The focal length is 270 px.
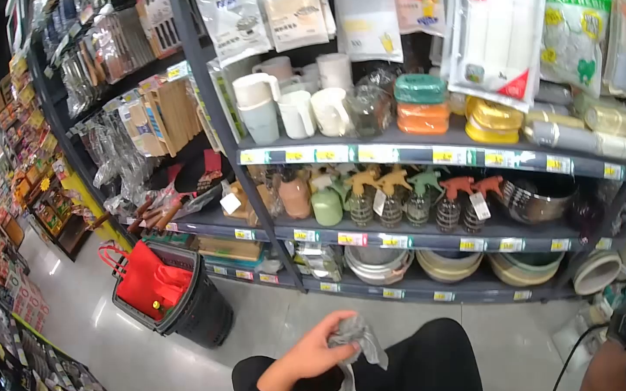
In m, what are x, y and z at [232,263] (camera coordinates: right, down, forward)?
(-0.432, 0.357, 1.342)

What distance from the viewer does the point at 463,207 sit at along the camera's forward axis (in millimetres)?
700

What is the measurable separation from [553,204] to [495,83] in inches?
19.01

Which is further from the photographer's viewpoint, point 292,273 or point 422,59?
point 292,273

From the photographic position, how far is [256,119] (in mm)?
656

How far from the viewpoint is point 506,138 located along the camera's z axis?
0.50m

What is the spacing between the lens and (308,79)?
75.6 cm

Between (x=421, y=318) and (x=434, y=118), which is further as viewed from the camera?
(x=421, y=318)

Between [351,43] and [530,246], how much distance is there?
33.25 inches

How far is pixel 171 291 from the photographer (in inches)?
40.69

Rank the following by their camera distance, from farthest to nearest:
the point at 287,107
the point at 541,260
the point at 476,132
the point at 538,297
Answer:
1. the point at 538,297
2. the point at 541,260
3. the point at 287,107
4. the point at 476,132

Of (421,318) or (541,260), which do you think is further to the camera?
(421,318)

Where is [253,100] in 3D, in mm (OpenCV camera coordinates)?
(-150, -236, 622)

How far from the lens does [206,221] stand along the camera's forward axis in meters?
1.12

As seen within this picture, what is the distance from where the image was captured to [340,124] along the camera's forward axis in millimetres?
608

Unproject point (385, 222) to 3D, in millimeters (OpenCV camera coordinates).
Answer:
(228, 85, 811)

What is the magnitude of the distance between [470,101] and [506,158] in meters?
0.16

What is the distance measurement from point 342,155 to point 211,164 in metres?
0.87

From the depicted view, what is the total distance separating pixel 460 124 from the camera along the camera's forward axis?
1.895 feet

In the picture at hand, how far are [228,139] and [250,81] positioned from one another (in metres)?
0.19

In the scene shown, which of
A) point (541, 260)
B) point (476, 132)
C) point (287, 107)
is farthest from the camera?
point (541, 260)

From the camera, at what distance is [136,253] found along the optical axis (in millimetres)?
1057

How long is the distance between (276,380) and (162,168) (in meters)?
1.40
